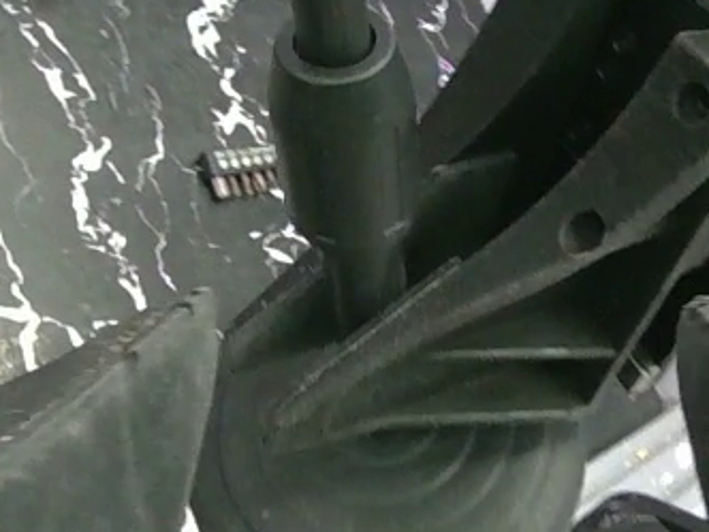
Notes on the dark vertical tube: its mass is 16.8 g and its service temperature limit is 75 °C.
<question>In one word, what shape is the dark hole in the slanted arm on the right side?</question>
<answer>Round</answer>
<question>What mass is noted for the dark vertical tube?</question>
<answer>16.8 g</answer>
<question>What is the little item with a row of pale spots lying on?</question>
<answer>It is lying on the black surface with white marble-like veins.</answer>
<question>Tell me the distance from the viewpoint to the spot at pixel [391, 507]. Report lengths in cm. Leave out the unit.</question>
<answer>23.1</answer>
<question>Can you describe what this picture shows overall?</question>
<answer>A dark gray-green mechanical assembly with a vertical tube, slanted arms and ribs fills much of the view. Behind it is a black surface with white marble-like veins, and a small item with a row of pale spots lies there. Some bright, pale material shows at the lower right.</answer>
